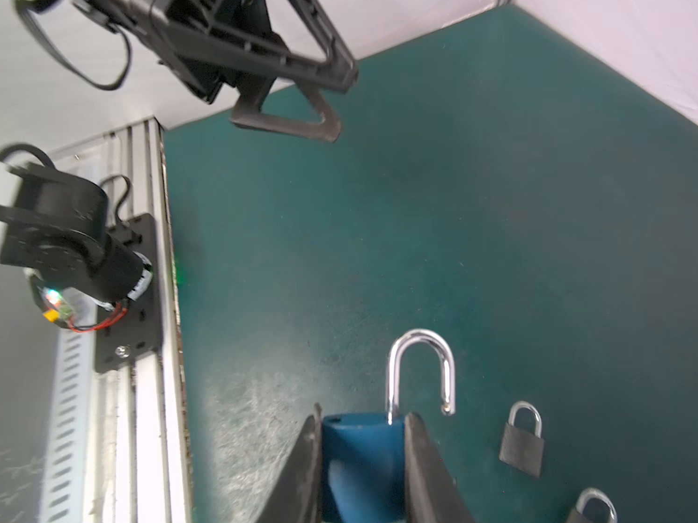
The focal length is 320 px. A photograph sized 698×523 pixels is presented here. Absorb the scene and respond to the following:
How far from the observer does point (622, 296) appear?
0.316 meters

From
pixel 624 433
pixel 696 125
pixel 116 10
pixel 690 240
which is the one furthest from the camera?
pixel 696 125

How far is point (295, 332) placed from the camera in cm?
35.3

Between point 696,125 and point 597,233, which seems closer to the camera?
point 597,233

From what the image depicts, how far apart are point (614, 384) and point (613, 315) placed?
0.066 metres

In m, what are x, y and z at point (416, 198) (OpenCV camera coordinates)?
(0.092, -0.080, 0.415)

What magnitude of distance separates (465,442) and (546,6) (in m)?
0.712

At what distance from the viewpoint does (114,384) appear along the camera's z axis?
1.161ft

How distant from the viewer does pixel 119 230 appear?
0.439m

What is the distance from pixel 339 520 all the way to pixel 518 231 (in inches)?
14.92

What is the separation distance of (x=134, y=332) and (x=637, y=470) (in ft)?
1.643

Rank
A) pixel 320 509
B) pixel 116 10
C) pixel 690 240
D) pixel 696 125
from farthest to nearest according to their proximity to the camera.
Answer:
1. pixel 696 125
2. pixel 690 240
3. pixel 116 10
4. pixel 320 509

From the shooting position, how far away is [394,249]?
383 millimetres

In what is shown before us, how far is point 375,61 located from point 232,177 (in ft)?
1.098

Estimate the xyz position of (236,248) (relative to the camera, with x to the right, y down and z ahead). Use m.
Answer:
(-0.145, -0.017, 0.420)

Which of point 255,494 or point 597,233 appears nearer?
point 255,494

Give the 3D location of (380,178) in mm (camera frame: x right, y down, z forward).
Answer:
(47, -109, 439)

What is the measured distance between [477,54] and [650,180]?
33.9cm

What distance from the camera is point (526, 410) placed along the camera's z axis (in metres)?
0.284

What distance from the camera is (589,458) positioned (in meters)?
0.261

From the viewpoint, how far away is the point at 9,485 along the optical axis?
32.1 centimetres

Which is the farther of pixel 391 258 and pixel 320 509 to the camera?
pixel 391 258

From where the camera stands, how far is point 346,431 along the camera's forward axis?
8.4cm
